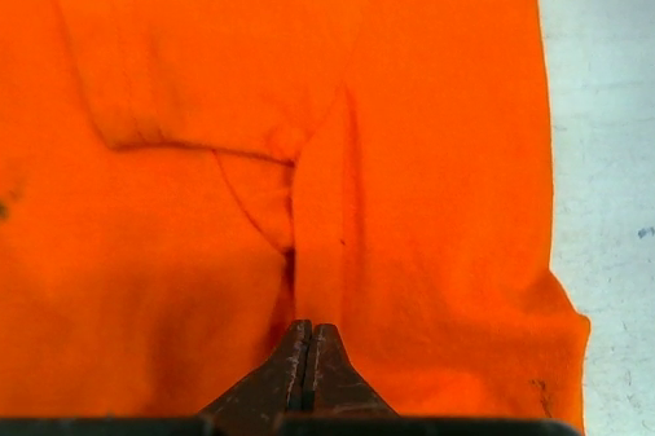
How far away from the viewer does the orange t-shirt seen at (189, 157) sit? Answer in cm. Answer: 15.7 centimeters
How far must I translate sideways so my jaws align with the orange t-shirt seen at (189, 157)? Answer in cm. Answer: left by 4.0 centimeters
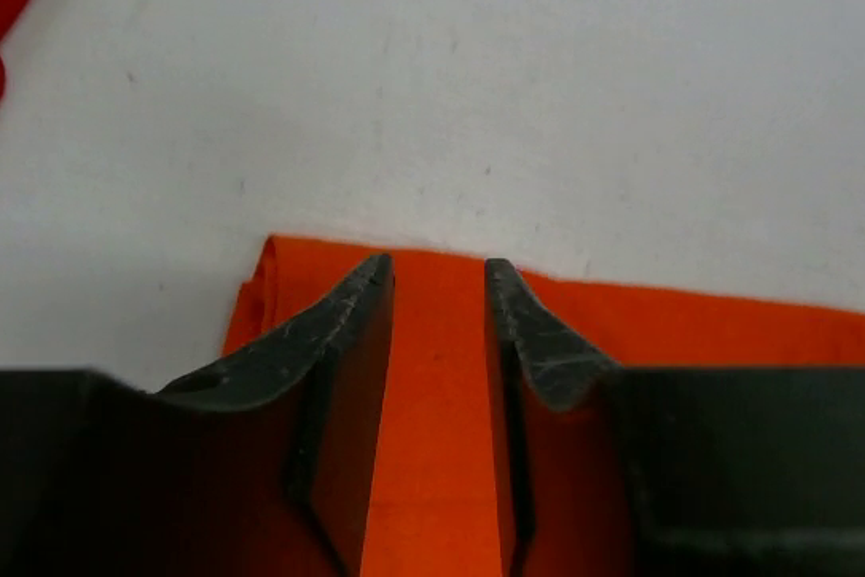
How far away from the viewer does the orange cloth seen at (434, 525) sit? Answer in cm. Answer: 26.3 centimeters
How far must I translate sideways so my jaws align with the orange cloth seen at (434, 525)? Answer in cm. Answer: left by 0.5 centimeters
